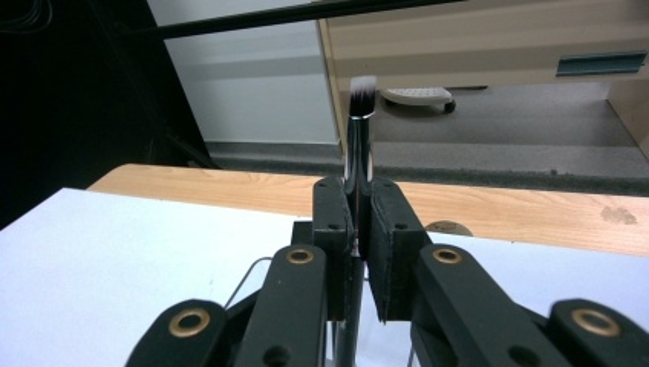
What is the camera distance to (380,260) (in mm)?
83

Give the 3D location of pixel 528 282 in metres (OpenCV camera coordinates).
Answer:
(0.153, 0.074, 0.246)

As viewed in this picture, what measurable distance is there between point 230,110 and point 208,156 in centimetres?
24.8

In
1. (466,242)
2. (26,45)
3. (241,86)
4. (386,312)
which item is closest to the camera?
(386,312)

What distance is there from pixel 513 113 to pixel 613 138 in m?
0.399

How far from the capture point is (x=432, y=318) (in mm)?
68

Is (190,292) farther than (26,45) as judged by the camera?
No

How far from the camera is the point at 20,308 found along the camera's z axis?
32.0 centimetres

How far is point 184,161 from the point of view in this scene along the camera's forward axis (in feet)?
5.170

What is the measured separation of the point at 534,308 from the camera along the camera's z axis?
0.229 meters

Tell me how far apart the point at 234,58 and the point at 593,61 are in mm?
1305

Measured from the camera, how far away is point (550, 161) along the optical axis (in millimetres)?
1275

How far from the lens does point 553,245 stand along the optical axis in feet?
0.874

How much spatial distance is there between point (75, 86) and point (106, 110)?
131 mm

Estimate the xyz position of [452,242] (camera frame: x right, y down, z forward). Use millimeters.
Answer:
(111, 51, 287)

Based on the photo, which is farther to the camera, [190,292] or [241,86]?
[241,86]

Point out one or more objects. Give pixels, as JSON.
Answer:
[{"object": "makeup brush", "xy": [360, 129]}]

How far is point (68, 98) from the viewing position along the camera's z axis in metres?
1.225
